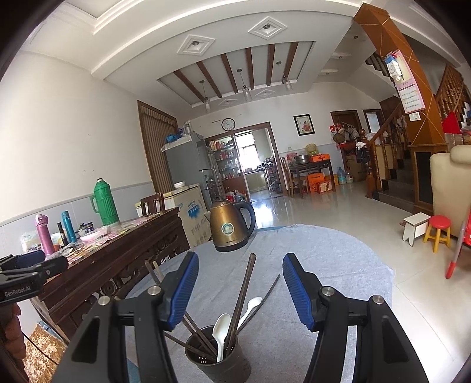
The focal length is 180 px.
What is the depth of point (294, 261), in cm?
9.9
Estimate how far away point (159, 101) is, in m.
2.923
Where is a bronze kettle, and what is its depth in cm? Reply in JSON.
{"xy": [229, 232], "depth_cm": 75.9}
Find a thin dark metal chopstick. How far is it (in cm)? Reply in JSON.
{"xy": [238, 310], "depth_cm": 22.2}
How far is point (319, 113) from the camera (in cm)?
415.9
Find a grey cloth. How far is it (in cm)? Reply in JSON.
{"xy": [277, 343], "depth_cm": 27.1}
